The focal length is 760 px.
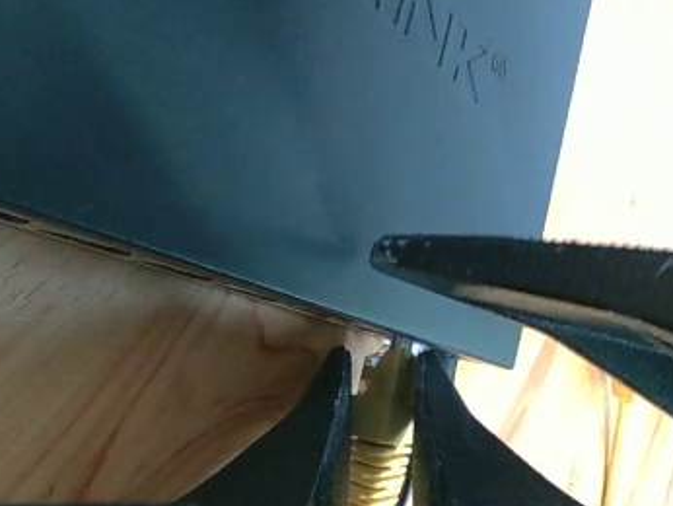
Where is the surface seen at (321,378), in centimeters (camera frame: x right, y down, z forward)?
(-0.2, 2.1, 12.6)

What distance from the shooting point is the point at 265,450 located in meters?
0.094

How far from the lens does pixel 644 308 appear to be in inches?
3.03

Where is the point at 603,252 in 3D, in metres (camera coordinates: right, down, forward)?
(0.029, 0.000, 0.082)

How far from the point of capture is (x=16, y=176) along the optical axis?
7.1 cm

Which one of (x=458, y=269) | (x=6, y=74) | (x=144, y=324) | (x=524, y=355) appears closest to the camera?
(x=6, y=74)

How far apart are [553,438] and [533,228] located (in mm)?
120

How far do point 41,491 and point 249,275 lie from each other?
0.141 ft

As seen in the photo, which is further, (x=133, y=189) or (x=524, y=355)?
(x=524, y=355)

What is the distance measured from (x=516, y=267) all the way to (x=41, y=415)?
0.217ft

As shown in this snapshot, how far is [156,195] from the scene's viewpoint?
3.30 inches

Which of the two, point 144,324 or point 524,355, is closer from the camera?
point 144,324

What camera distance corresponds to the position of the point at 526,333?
22.7cm

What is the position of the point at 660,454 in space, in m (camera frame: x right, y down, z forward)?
(0.166, 0.104, 0.377)

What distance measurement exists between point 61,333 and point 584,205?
0.194 meters

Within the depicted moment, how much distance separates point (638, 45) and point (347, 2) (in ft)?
0.695

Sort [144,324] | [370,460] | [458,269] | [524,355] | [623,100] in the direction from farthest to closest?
[623,100], [524,355], [370,460], [144,324], [458,269]

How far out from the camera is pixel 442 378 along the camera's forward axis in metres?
0.126

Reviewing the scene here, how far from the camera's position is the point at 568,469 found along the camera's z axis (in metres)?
0.271

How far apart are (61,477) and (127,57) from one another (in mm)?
61

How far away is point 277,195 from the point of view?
0.099 meters

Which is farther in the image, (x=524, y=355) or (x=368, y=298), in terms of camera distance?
(x=524, y=355)

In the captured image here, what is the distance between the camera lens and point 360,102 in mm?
111
